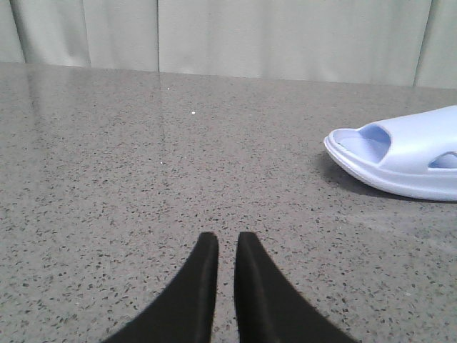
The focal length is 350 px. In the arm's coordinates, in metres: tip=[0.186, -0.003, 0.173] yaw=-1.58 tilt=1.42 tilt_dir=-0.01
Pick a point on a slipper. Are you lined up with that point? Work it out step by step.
Slipper: at (407, 153)
Spot straight below the gripper: below the image
Offset right in the image ≈ 0.143 m
Offset up in the image ≈ 0.157 m
Image right, in the arm's axes = (cos(yaw), sin(yaw)) = (cos(-1.58), sin(-1.58)) = (-0.009, -1.000)
Image up, in the arm's axes = (-sin(yaw), cos(yaw)) = (1.000, -0.009)
Move = offset right × image right + offset up × image up = 0.143 × (-0.009, -1.000) + 0.157 × (1.000, -0.009) = (0.156, -0.144) m
Target = tip + move = (0.186, -0.003) + (0.156, -0.144) = (0.342, -0.147) m
Length of the move = √(0.156² + (-0.144)²) = 0.212 m
Lined up (within 0.02 m)? 0.212 ≥ 0.02, so no
